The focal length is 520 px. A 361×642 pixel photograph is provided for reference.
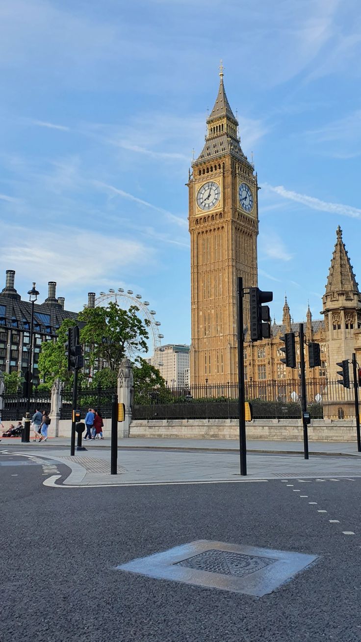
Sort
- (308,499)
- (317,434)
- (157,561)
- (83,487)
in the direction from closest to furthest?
(157,561), (308,499), (83,487), (317,434)

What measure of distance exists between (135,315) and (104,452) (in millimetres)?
25331

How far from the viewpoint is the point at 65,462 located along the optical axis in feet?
46.9

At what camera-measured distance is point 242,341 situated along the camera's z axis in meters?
11.7

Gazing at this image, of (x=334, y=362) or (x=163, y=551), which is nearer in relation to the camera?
(x=163, y=551)

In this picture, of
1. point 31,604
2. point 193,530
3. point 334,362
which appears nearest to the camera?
point 31,604

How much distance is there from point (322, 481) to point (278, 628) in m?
7.36

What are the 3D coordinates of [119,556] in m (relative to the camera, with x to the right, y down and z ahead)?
(-0.53, 2.03, 4.44)

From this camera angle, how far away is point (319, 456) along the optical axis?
17422mm

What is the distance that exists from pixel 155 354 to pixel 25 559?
6405 cm

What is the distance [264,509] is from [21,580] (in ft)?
12.3

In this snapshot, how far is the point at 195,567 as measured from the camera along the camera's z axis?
405cm

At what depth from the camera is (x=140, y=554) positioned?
14.8 feet

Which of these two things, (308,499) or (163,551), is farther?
(308,499)

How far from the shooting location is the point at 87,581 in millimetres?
3779

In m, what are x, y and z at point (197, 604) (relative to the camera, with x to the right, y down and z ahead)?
(0.11, 1.80, 3.26)

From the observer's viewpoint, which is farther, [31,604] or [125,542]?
[125,542]

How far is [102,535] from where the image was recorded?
5230 mm

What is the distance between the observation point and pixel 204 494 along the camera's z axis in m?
7.97

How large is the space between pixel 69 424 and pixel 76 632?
31.0 metres

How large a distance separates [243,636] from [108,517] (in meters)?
3.62

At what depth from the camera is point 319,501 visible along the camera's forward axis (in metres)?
7.39

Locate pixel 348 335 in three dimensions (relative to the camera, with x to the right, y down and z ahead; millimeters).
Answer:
(9711, 834, 29703)
